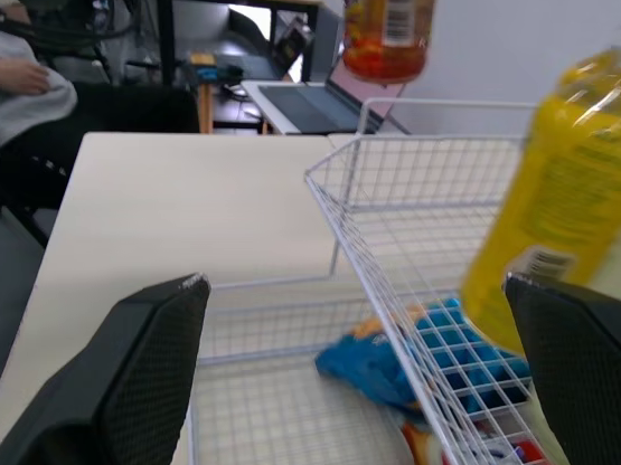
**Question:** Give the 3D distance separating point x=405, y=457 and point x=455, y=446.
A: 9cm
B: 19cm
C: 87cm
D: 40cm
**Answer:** B

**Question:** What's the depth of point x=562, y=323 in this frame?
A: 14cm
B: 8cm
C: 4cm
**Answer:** B

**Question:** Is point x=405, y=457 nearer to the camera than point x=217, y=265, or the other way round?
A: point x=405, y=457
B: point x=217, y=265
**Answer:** A

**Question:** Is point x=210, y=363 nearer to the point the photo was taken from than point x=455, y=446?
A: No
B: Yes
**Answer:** A

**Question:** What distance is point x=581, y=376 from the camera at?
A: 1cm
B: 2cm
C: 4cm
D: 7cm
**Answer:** D

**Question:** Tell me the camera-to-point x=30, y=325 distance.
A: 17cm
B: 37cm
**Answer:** B

